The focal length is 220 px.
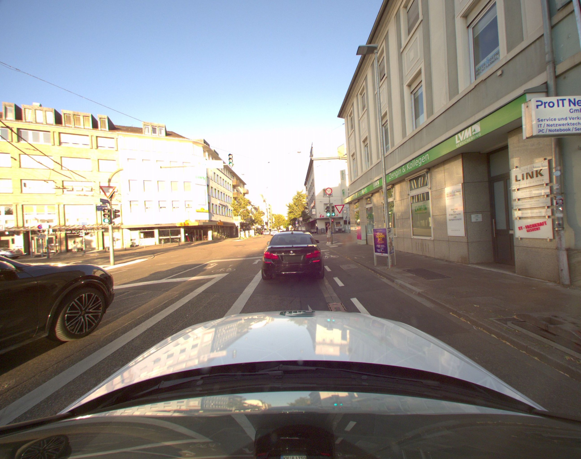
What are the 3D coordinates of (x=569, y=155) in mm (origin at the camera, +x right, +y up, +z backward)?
(5011, 1310, -3956)

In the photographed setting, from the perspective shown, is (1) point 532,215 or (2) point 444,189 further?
(2) point 444,189

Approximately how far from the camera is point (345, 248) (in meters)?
13.5

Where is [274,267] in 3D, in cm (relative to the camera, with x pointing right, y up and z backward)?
(-55, -104, -578)

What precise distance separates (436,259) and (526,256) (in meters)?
2.88

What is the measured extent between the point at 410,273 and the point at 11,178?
43806mm

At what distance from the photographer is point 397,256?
8933 millimetres

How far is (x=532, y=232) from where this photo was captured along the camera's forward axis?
4601mm

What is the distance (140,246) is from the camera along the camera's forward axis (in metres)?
32.0

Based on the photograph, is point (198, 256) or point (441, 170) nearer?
point (441, 170)

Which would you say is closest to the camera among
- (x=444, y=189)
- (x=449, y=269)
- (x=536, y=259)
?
(x=536, y=259)

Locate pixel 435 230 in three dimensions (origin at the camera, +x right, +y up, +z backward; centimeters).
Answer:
(503, -7, -775)

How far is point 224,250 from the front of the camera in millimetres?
17297

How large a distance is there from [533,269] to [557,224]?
1117 millimetres

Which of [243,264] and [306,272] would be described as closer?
[306,272]

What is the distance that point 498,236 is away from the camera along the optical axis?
6167mm

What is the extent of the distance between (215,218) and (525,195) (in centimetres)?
4103

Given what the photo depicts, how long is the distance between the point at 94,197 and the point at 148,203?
249 inches

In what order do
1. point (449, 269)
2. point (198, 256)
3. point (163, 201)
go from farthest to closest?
point (163, 201), point (198, 256), point (449, 269)

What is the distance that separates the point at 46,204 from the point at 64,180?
354 cm

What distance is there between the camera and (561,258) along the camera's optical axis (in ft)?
13.3

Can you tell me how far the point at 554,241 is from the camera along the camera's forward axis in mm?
4111

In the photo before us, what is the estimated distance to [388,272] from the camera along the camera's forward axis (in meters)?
6.24
